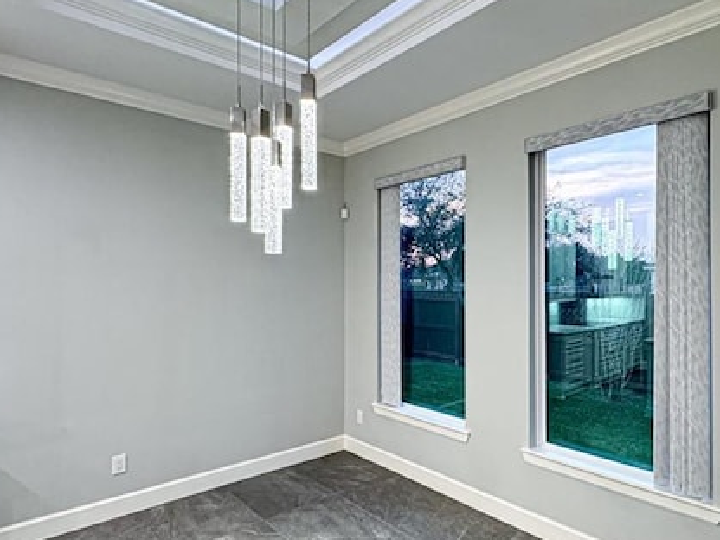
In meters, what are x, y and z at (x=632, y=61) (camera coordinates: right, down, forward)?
(1.39, -1.06, 2.38)

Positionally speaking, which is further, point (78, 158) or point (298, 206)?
point (298, 206)

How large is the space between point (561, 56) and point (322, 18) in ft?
4.26

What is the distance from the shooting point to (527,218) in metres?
2.90

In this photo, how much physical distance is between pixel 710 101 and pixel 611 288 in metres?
1.01

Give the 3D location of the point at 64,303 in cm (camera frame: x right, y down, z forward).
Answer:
(-177, 21, 309)

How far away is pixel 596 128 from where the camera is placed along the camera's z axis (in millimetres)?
2520

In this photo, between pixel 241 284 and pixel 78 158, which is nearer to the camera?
pixel 78 158

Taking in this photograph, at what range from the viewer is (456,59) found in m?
2.70

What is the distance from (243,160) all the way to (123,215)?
1715mm

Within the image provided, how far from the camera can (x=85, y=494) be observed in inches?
123

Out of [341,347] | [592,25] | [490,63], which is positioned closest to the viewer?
[592,25]

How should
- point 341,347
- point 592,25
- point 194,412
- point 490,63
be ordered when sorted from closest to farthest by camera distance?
point 592,25
point 490,63
point 194,412
point 341,347

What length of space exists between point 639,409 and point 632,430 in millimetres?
128

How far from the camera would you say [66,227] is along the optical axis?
310 centimetres

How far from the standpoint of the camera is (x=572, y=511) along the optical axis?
261 centimetres

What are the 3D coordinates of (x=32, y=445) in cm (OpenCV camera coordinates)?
(-189, 102, 297)

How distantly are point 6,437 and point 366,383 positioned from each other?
241 cm

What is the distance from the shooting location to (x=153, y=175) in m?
3.42

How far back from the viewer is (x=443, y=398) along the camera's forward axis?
364 centimetres

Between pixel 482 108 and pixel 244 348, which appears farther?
pixel 244 348

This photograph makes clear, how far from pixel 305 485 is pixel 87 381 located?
1628 millimetres

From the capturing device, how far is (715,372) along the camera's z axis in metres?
2.09
